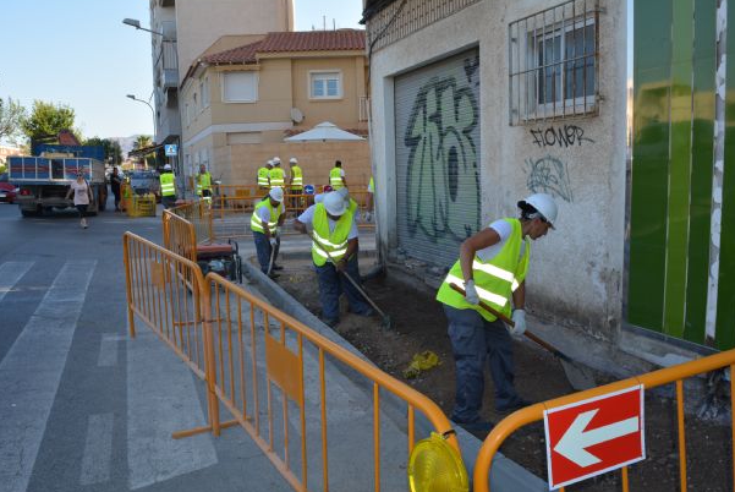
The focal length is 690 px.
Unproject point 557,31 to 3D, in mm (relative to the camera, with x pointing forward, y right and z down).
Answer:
(6145, 1693, -1917)

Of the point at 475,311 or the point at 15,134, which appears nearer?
the point at 475,311

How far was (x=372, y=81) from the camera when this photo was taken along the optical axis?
10.5m

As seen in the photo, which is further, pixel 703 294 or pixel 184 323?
pixel 184 323

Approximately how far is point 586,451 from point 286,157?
78.5 ft

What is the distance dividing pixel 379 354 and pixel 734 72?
13.2 ft

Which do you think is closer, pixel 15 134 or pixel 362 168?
pixel 362 168

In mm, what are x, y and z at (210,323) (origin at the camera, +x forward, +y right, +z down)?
(4739, -1081, 536)

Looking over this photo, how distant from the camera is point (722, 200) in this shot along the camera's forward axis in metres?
4.40

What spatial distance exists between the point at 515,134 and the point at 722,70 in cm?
243

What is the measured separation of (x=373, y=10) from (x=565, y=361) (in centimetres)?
678

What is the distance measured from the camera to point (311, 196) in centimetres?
1926

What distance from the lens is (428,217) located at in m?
9.12

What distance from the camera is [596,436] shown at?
2313 mm

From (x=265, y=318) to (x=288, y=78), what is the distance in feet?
83.2

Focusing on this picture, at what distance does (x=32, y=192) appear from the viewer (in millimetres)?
22507

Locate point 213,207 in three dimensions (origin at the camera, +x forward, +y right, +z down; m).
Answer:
(20.28, -4.55, -1.14)

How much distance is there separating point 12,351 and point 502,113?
17.8ft

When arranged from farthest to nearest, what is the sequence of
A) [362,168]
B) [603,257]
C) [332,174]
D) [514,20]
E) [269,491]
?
[362,168] → [332,174] → [514,20] → [603,257] → [269,491]

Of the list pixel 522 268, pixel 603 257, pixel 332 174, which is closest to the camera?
pixel 522 268

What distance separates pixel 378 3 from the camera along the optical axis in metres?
9.88

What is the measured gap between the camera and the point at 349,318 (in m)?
8.12

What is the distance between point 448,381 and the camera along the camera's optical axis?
579 cm
